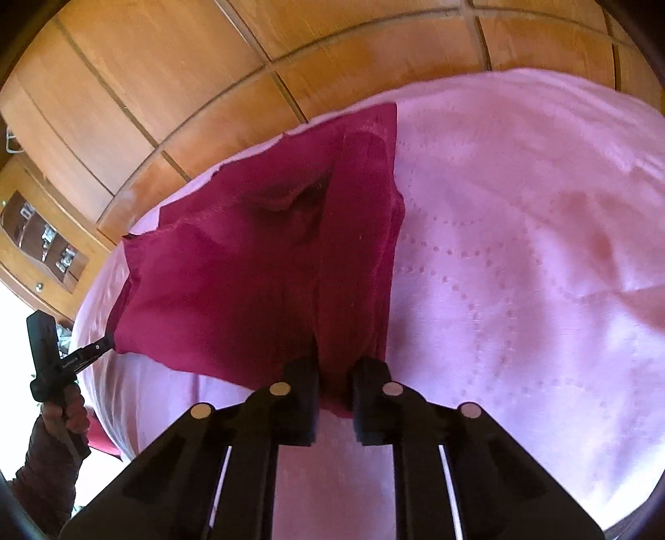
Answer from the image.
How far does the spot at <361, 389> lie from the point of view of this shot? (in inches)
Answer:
Roughly 3.1 inches.
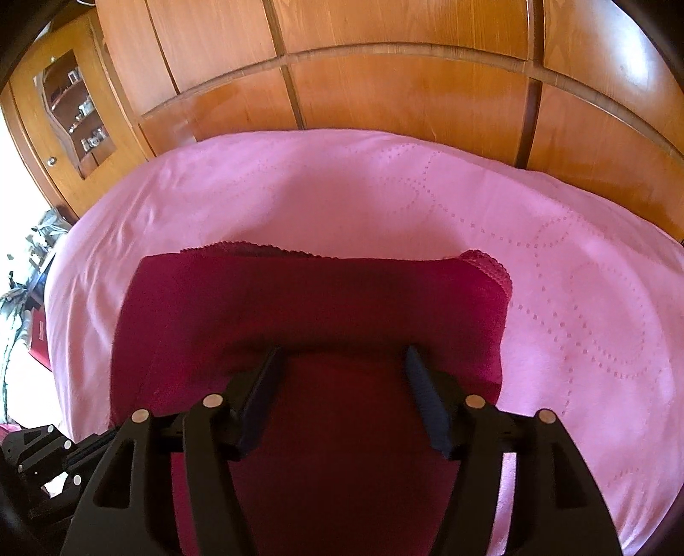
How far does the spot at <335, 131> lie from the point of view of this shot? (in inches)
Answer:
Roughly 12.8 inches.
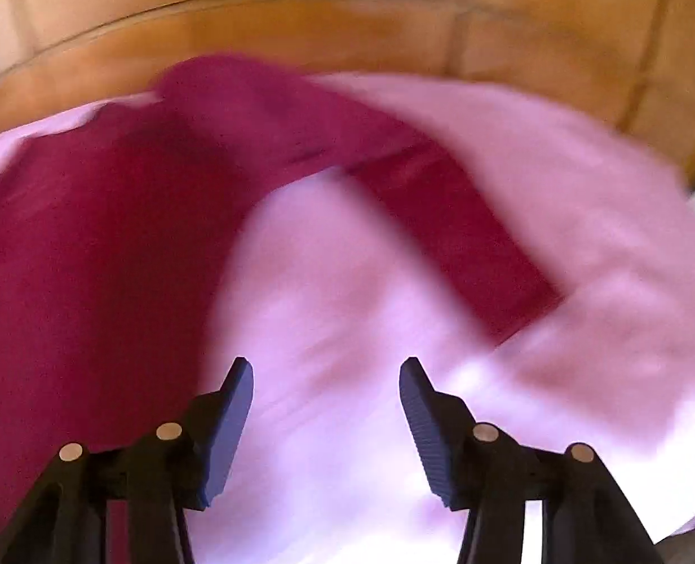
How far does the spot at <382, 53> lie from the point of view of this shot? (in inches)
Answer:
Roughly 17.3 inches.
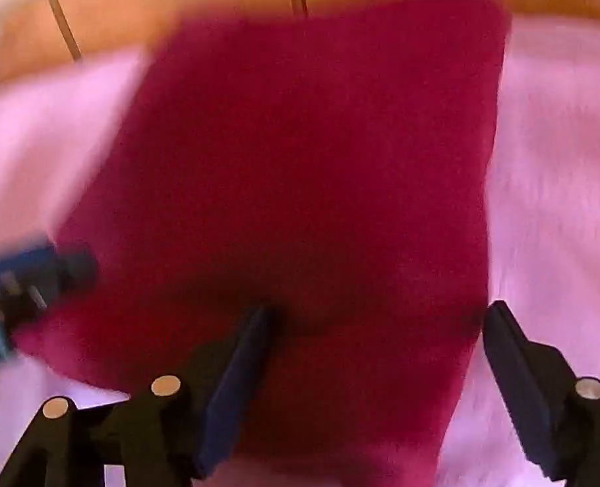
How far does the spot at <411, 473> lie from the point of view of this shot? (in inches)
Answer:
Roughly 4.0 inches.
